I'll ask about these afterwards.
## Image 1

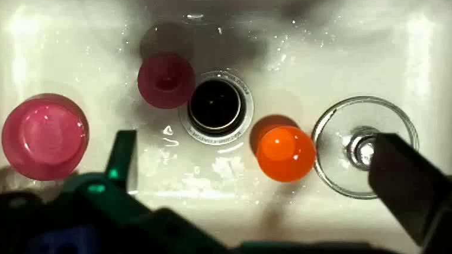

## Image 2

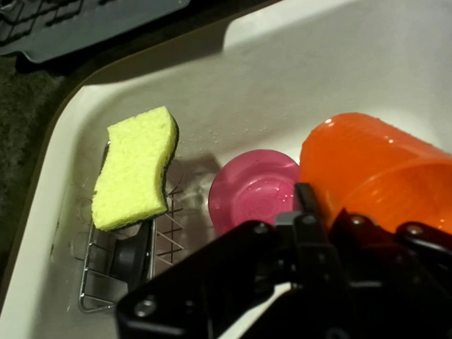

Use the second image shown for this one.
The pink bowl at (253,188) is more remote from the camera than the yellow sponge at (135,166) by 5.1 in.
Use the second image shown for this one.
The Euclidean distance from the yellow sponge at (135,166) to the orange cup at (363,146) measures 8.9 in.
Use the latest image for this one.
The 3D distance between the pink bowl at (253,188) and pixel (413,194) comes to 11.6 in.
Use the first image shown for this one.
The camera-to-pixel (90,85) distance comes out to 25.0 in.
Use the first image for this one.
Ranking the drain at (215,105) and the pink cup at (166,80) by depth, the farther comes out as the drain.
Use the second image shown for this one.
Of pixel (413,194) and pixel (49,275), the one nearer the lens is pixel (413,194).
